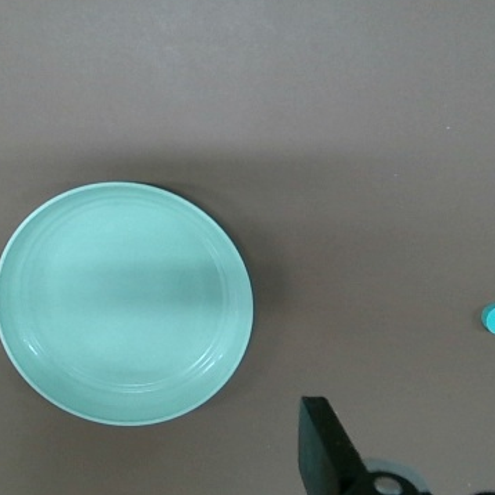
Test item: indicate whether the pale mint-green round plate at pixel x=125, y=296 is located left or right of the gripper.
left
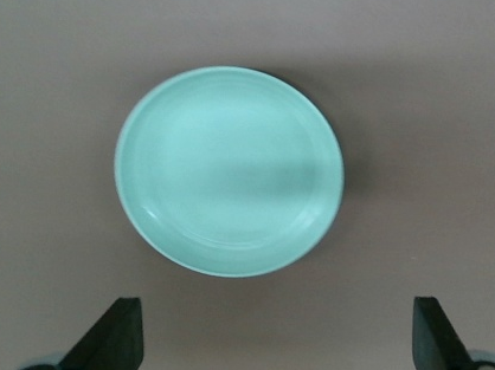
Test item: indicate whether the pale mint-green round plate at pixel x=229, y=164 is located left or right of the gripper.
left
